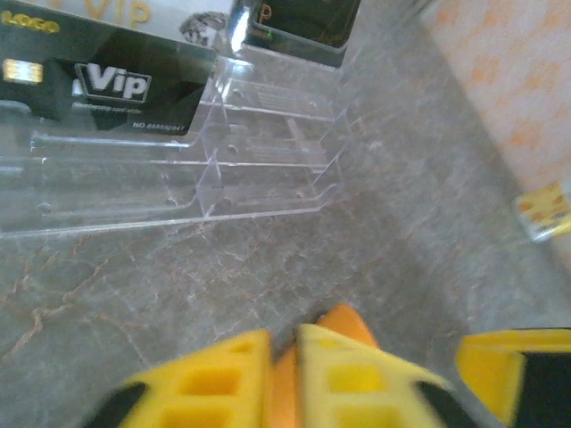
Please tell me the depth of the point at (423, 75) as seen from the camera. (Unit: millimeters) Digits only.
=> 534
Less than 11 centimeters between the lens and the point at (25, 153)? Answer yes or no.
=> No.
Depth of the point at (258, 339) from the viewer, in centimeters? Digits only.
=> 8.3
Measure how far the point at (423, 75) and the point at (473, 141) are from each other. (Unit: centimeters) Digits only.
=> 12.7
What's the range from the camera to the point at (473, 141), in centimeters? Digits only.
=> 53.3
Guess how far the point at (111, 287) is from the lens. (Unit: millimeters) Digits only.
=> 167
